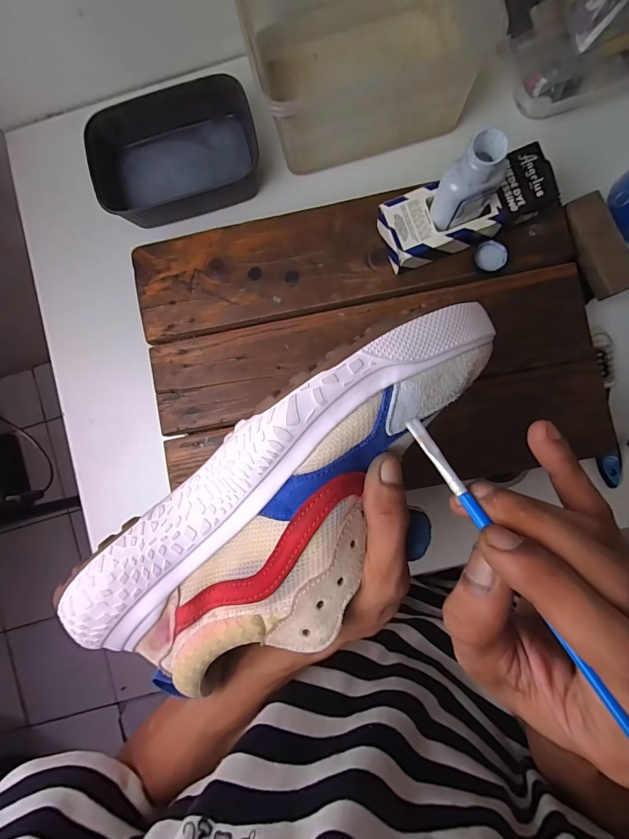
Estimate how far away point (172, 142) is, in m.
0.38
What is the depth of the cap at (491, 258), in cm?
35.1
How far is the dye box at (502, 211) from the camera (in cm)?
34.1
